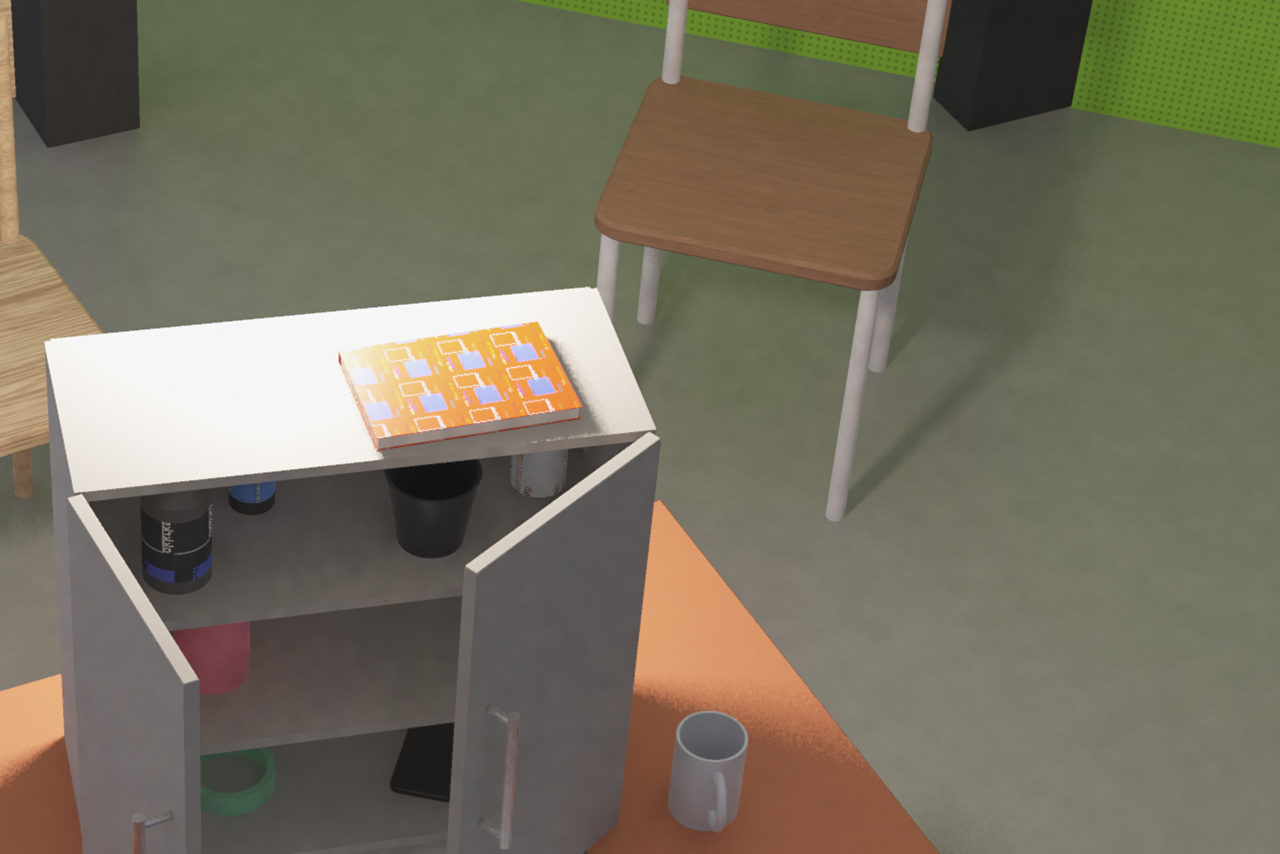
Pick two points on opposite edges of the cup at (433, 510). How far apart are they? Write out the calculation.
Actual size ≈ 7.5 cm
Endpoints: (392, 515), (472, 506)
Size in the image = sqrt((472 - 392)^2 + (515 - 506)^2) = 81 px
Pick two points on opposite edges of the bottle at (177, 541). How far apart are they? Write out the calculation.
Actual size ≈ 6.2 cm
Endpoints: (141, 541), (211, 541)
Size in the image = 211 - 141 = 70 px
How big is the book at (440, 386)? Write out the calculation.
Actual size ≈ 19.3 cm
Endpoints: (355, 400), (561, 368)
Size in the image = sqrt((561 - 355)^2 + (400 - 368)^2) = 208 px
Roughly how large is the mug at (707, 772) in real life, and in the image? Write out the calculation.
Actual size ≈ 12.0 cm
Endpoints: (700, 830), (715, 711)
Size in the image = sqrt((715 - 700)^2 + (830 - 711)^2) = 120 px
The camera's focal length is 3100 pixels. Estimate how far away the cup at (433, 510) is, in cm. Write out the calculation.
Distance = focal length * actual size / size in the image = 3100 * 7.5 / 81 = 287.0 cm
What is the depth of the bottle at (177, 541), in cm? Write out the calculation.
Distance = focal length * actual size / size in the image = 3100 * 6.2 / 70 = 274.6 cm
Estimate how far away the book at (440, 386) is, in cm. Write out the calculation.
Distance = focal length * actual size / size in the image = 3100 * 19.3 / 208 = 287.6 cm
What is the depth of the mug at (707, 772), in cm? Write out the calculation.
Distance = focal length * actual size / size in the image = 3100 * 12.0 / 120 = 310.0 cm
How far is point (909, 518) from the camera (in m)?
4.668
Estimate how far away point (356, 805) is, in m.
3.079
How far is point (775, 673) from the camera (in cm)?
329.4
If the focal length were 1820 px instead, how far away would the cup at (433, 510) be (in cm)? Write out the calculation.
Distance = focal length * actual size / size in the image = 1820 * 7.5 / 81 = 168.5 cm
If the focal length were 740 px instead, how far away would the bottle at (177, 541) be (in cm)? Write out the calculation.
Distance = focal length * actual size / size in the image = 740 * 6.2 / 70 = 65.5 cm
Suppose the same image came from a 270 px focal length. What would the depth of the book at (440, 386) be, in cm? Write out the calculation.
Distance = focal length * actual size / size in the image = 270 * 19.3 / 208 = 25.1 cm
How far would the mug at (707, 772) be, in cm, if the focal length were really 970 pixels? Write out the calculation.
Distance = focal length * actual size / size in the image = 970 * 12.0 / 120 = 97.0 cm
